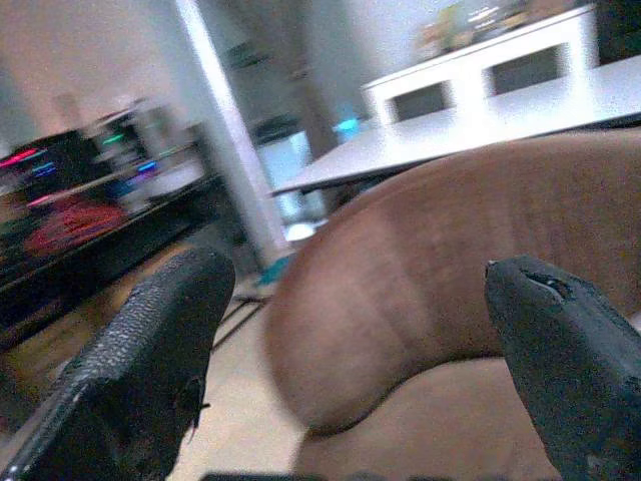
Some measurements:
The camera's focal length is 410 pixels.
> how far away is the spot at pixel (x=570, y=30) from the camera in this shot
121.2 cm
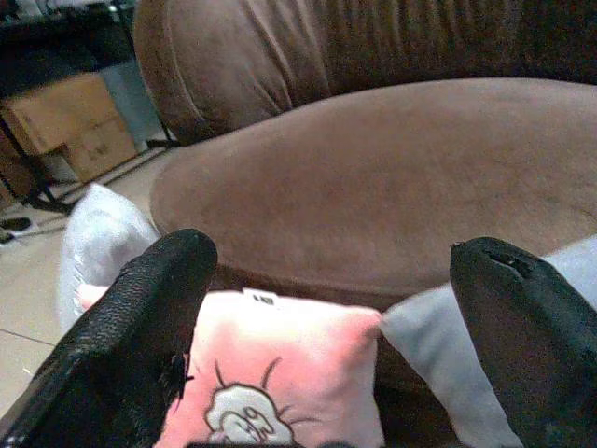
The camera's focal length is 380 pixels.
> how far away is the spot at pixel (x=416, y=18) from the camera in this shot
65.2 cm
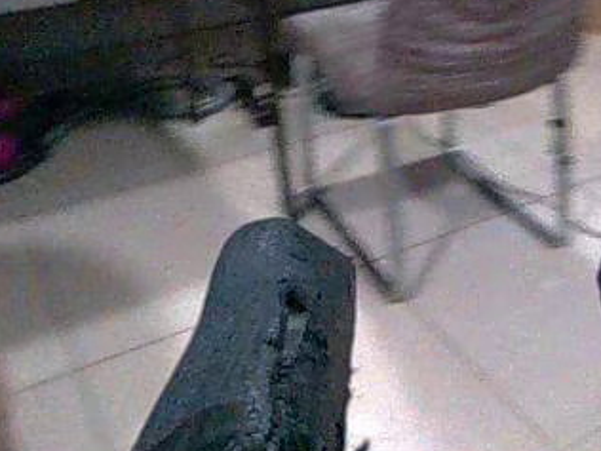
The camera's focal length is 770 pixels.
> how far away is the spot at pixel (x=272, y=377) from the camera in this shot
6.8 cm
